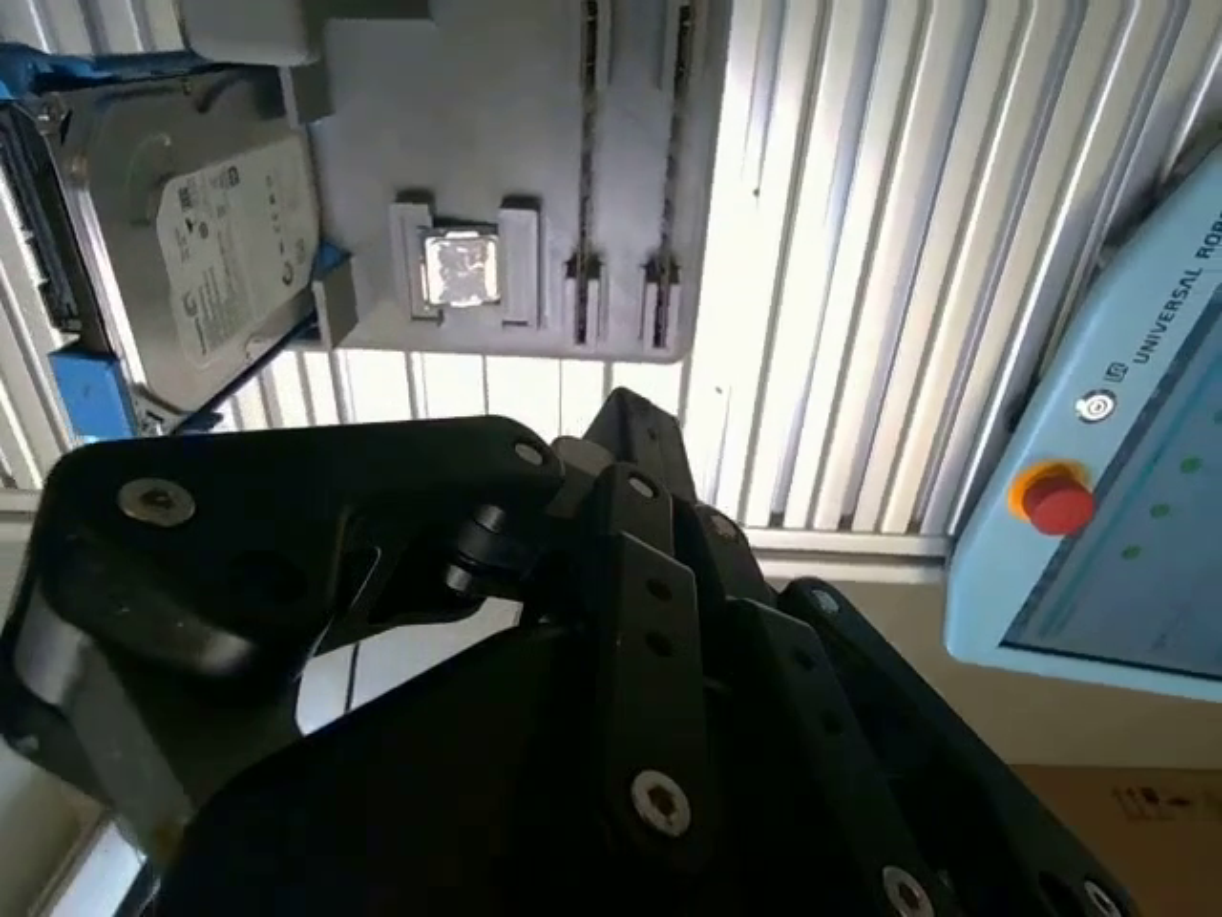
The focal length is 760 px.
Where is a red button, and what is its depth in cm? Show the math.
Position in the image: (1058, 505)
Opposite edges: (1034, 481), (1082, 528)
Span in the image = √((1082 - 1034)² + (528 - 481)²) = 67 px
Actual span ≈ 3.2 cm
Distance = focal length · actual span / span in the image = 760 · 3.2 / 67 = 36.3 cm
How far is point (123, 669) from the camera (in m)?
0.065
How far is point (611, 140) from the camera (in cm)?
31.9
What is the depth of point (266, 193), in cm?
28.6
